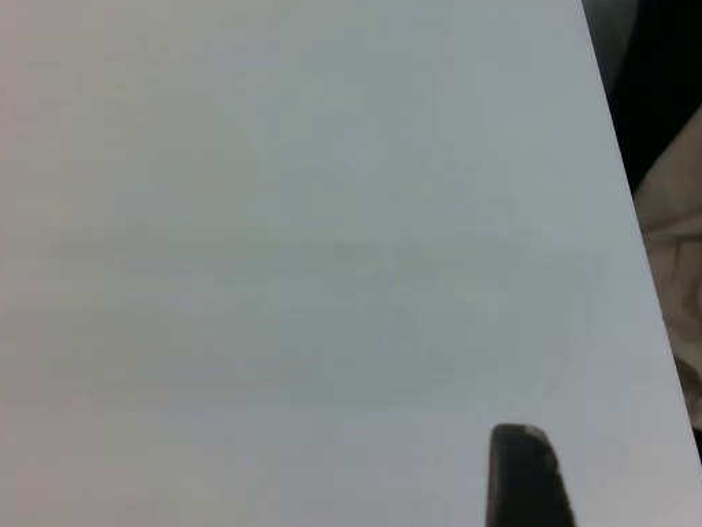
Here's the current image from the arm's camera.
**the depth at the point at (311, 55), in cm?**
62.5 centimetres.

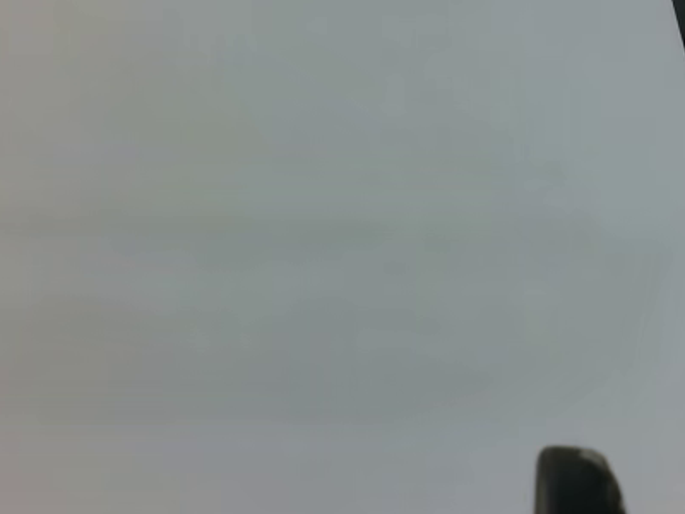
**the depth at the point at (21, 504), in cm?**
45.9 centimetres.

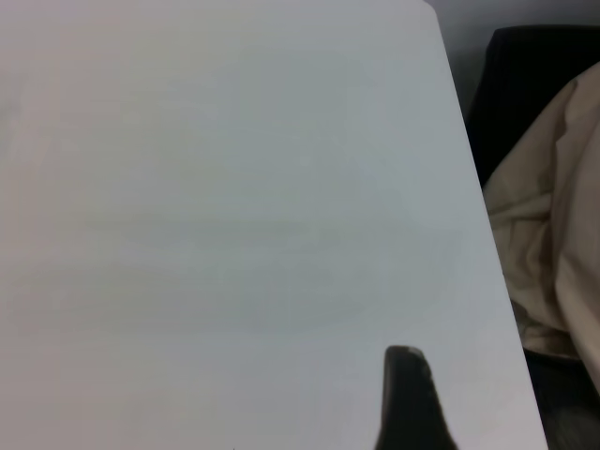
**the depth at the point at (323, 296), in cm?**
50.7 centimetres.

